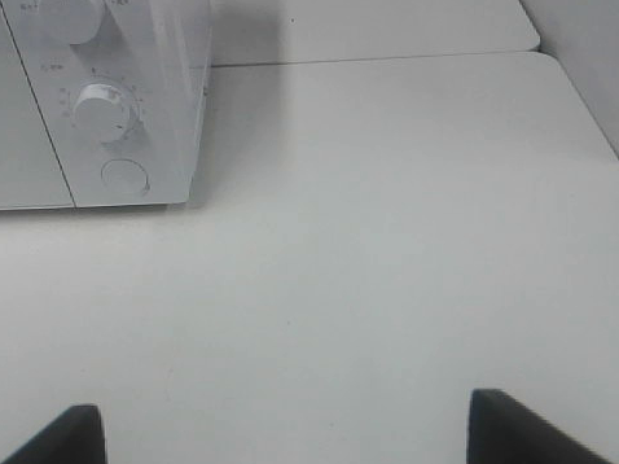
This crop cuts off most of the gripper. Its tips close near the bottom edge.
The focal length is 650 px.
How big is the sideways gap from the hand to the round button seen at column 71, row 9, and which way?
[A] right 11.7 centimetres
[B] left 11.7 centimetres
[B]
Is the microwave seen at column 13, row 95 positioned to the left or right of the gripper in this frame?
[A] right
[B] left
[B]
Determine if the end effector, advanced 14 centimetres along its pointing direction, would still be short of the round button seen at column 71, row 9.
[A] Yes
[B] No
[A]
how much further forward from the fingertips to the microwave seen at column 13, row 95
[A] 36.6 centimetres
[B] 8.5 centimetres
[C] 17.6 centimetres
[A]
